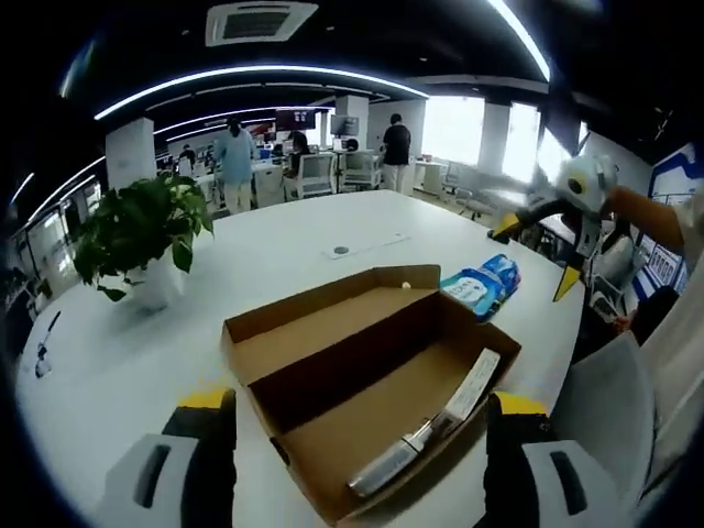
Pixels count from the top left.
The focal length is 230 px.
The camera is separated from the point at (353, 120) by 3035mm.
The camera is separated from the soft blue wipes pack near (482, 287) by 425mm.
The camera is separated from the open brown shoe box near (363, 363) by 292mm.
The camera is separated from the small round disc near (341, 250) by 617mm.
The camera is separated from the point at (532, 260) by 676mm.
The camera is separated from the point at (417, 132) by 4304mm.
